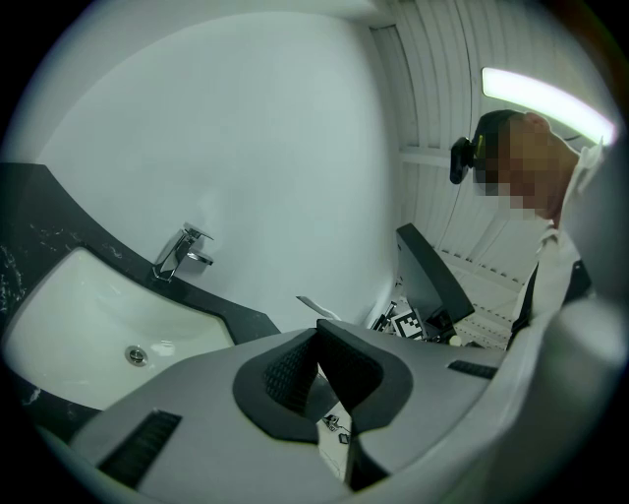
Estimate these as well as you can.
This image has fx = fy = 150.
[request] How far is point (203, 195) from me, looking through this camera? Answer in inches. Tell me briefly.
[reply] Point (203, 195) lies at roughly 14.3 inches from the camera.
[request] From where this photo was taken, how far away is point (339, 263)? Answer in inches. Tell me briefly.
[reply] Point (339, 263) has a depth from the camera of 42.3 inches.
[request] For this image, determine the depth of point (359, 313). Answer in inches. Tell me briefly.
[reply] From the viewpoint of this photo, point (359, 313) is 80.4 inches away.
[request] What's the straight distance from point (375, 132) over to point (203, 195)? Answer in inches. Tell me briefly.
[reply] The estimated distance from point (203, 195) to point (375, 132) is 45.3 inches.
